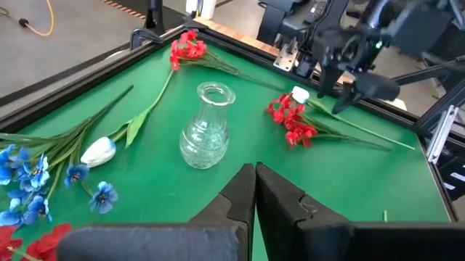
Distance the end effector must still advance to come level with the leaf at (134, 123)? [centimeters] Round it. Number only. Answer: 27
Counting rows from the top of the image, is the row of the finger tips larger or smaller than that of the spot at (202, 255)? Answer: smaller
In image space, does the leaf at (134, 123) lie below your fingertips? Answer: no
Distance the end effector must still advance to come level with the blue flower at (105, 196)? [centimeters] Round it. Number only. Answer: 14
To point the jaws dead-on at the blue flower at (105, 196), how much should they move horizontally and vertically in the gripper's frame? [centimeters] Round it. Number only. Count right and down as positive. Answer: -17, 11
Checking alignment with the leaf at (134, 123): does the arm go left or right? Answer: left
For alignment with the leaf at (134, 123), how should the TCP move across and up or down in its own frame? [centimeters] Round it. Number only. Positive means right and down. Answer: -18, 6
